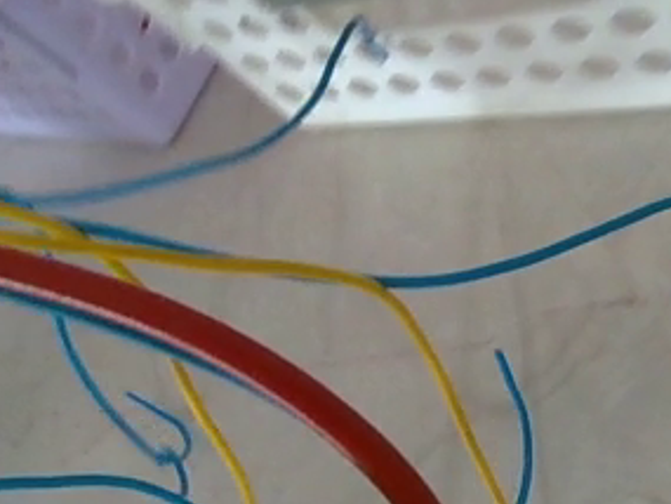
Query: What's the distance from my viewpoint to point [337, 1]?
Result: Roughly 205 millimeters.
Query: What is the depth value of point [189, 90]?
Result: It's roughly 348 millimeters from the lens.
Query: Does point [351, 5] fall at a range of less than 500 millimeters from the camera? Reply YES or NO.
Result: YES
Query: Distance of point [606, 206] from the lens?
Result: 221 millimeters from the camera.
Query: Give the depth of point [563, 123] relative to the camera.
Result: It's 243 millimeters away.
